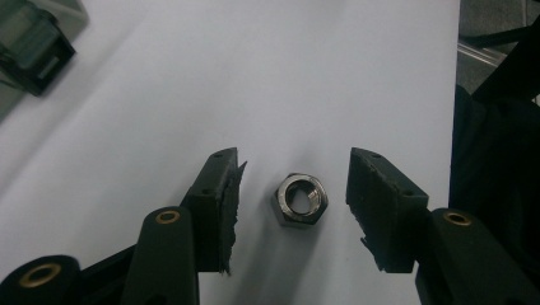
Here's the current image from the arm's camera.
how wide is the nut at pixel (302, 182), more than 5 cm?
nope
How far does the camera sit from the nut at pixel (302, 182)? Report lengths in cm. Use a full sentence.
The z-distance from the camera to the nut at pixel (302, 182) is 11.7 cm.
